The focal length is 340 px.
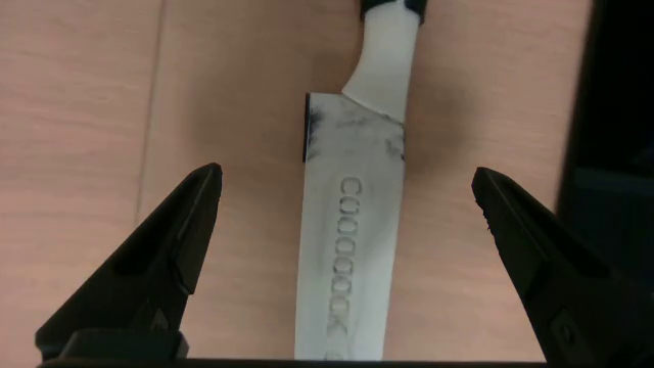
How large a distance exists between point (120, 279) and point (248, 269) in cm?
8.8

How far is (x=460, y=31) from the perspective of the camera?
163mm

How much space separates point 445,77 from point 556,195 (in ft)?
0.27

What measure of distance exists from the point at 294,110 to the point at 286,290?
8.6 cm

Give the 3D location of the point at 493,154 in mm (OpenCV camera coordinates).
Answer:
(84, -14, 164)

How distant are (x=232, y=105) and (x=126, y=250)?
0.09m

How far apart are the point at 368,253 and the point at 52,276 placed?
0.14m

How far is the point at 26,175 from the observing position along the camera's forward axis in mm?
152

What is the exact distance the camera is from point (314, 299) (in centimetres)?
14.9

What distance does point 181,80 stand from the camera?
0.511 feet

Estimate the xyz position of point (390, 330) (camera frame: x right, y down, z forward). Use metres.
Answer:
(0.033, 0.073, 0.163)

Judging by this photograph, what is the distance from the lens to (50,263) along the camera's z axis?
0.15m

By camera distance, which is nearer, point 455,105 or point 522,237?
point 522,237

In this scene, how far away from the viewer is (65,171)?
15.3 centimetres

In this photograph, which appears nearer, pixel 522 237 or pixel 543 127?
pixel 522 237

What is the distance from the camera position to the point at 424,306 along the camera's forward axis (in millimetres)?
164

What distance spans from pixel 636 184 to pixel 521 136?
0.218ft

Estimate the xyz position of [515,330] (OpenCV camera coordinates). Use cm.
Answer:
(9.8, 7.6, 16.7)

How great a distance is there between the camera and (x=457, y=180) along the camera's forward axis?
16.3cm

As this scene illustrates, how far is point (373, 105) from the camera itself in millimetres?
148

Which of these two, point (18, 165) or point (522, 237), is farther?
point (18, 165)
